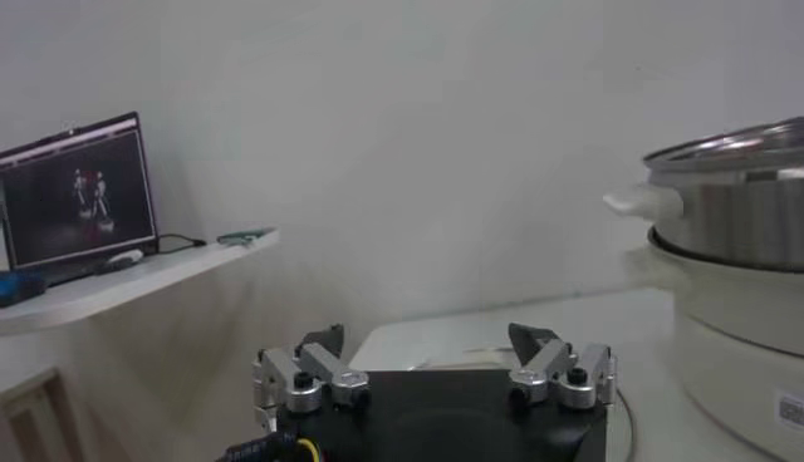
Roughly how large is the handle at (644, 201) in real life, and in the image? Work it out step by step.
Physical size ≈ 5.9 cm
Edge pixels: (609, 194), (683, 209)
Apparent size = √((683 - 609)² + (209 - 194)²) = 76 px
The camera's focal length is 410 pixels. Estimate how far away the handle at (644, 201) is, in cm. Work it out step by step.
Distance = focal length × physical size / apparent size = 410 × 5.9 / 76 = 31.8 cm
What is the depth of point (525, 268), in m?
0.675
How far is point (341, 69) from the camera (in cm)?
67.8
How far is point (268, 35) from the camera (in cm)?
69.4
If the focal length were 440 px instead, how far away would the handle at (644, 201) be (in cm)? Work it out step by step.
Distance = focal length × physical size / apparent size = 440 × 5.9 / 76 = 34.2 cm
